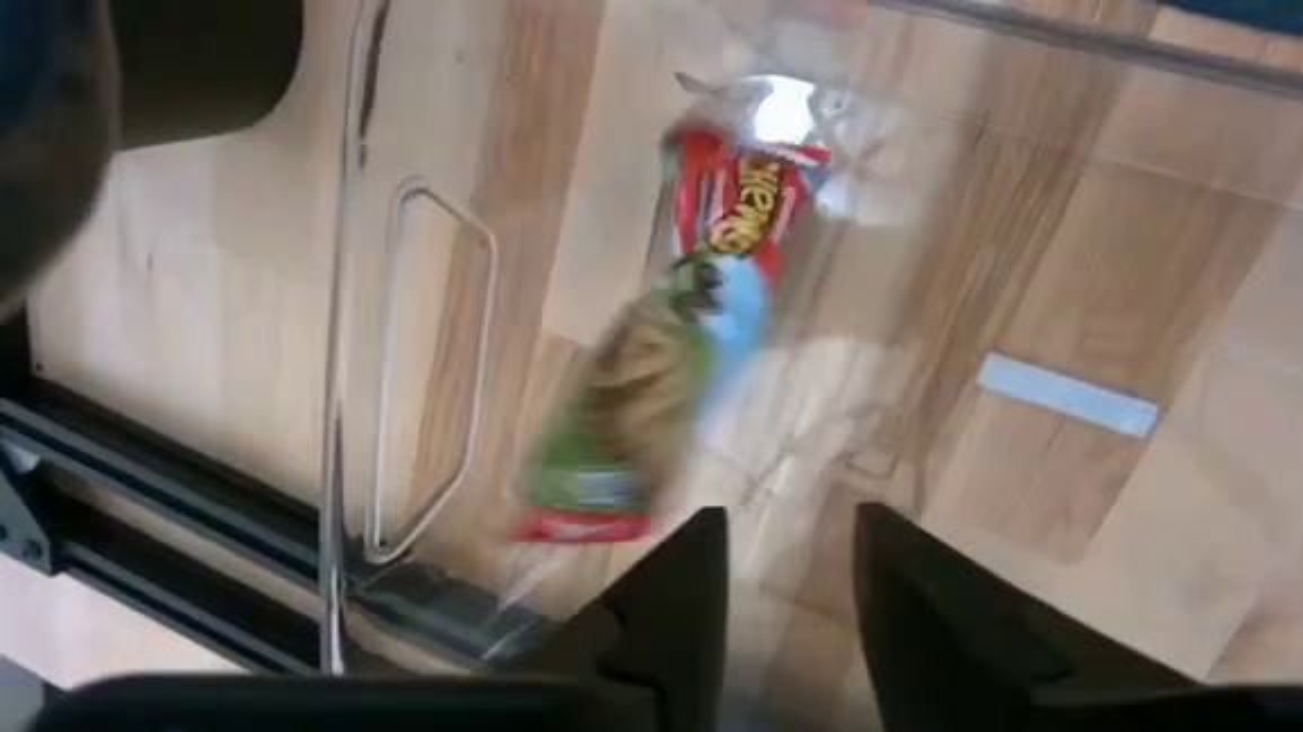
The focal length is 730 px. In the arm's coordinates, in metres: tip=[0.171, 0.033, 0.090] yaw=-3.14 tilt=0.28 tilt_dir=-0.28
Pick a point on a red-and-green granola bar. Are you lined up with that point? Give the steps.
Red-and-green granola bar: at (680, 319)
Spot straight below the gripper: (865, 384)
Gap right in the picture: about -0.053 m
Gap up in the picture: about 0.017 m
Picture right, in the arm's axes = (cos(yaw), sin(yaw)) = (cos(-3.14), sin(-3.14)) = (-1.000, -0.002)
Picture up, in the arm's axes = (-sin(yaw), cos(yaw)) = (0.002, -1.000)
Move = gap right * picture right + gap up * picture up = -0.053 * (-1.000, -0.002) + 0.017 * (0.002, -1.000) = (0.053, -0.017) m
New position = tip + move = (0.171, 0.033) + (0.053, -0.017) = (0.224, 0.016) m
Distance to move = sqrt(0.053^2 + (-0.017)^2) = 0.056 m
Lined up (within 0.02 m)? 0.056 >= 0.02, so no
